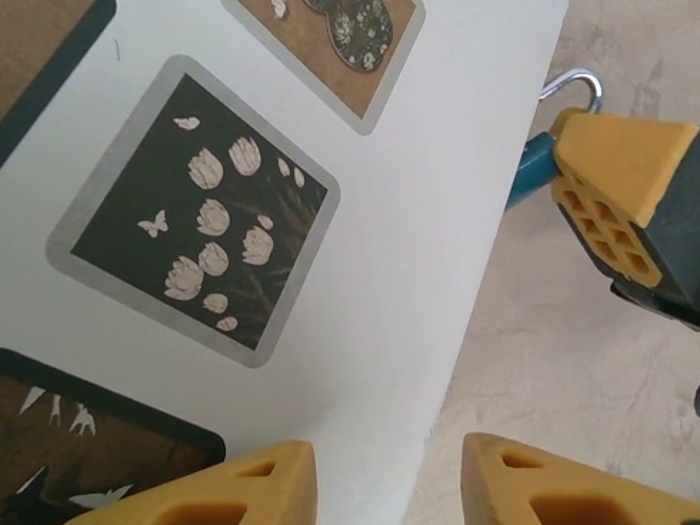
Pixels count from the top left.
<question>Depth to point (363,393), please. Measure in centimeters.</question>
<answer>11.2 centimeters</answer>
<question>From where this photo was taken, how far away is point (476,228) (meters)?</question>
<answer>0.137 meters</answer>
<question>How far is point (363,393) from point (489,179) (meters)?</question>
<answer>0.065 meters</answer>
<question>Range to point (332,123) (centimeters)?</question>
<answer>11.0 centimeters</answer>
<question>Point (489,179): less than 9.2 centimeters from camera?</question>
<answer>no</answer>
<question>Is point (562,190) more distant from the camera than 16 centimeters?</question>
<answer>yes</answer>
